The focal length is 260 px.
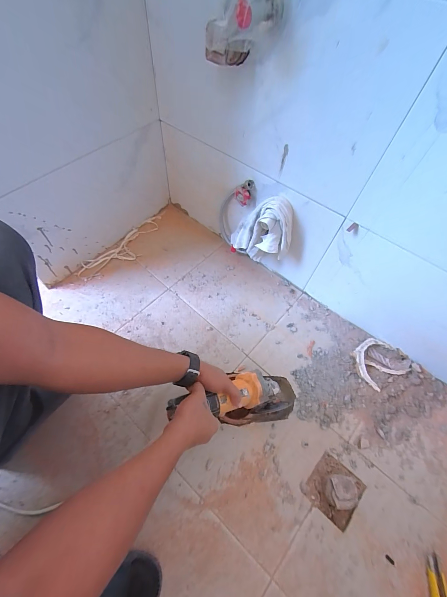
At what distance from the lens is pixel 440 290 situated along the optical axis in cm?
54.2

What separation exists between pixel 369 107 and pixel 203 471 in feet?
2.412

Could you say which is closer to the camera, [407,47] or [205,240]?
[407,47]

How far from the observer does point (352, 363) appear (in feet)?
2.270

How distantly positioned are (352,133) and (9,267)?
575mm

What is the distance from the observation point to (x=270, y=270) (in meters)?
0.831

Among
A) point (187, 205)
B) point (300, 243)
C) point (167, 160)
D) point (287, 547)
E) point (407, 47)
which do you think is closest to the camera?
point (407, 47)

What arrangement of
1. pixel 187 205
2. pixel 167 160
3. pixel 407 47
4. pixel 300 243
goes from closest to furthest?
pixel 407 47 → pixel 300 243 → pixel 167 160 → pixel 187 205

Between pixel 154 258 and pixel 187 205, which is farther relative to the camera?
pixel 187 205

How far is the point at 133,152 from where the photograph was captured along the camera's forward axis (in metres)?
0.736

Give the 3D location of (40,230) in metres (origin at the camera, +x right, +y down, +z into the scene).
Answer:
(-0.459, -0.169, 0.655)

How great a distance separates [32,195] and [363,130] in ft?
2.261

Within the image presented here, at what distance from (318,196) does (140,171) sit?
1.765 feet

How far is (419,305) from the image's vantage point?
0.591 metres

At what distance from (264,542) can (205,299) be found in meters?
0.560

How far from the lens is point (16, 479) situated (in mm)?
525

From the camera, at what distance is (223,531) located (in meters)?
0.500

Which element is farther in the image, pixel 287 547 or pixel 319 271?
pixel 319 271

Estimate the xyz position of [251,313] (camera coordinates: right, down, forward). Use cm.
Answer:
(8.0, 4.4, 75.7)

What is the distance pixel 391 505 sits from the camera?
55.4 cm

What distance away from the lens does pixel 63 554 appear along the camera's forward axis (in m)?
0.231

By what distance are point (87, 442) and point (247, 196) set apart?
0.690 meters

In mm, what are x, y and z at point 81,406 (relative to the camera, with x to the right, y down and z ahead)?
(-331, 252, 602)
